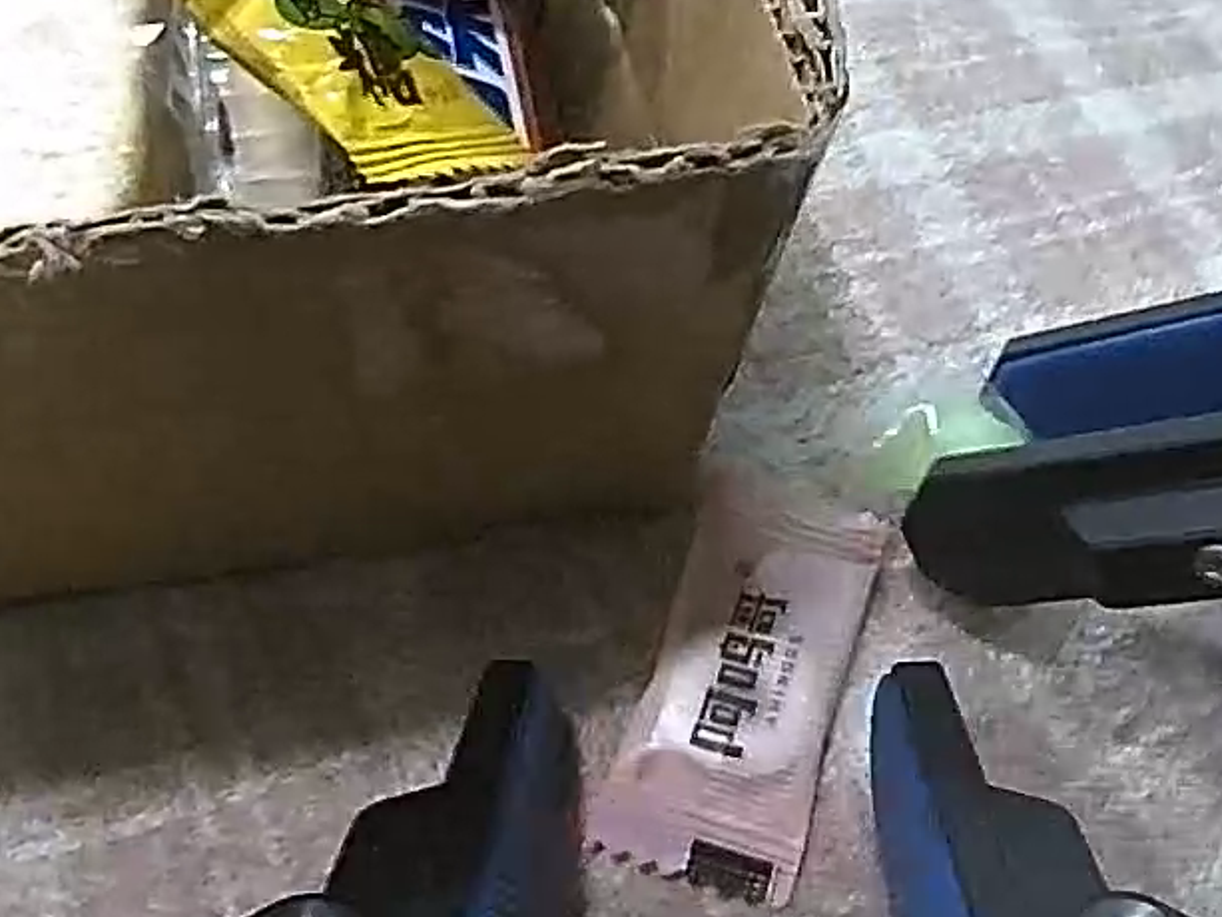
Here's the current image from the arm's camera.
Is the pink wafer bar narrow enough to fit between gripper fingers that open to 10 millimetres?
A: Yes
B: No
B: No

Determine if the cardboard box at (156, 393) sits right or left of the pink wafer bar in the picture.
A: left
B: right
A: left

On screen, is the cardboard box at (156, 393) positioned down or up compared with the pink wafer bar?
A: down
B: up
B: up

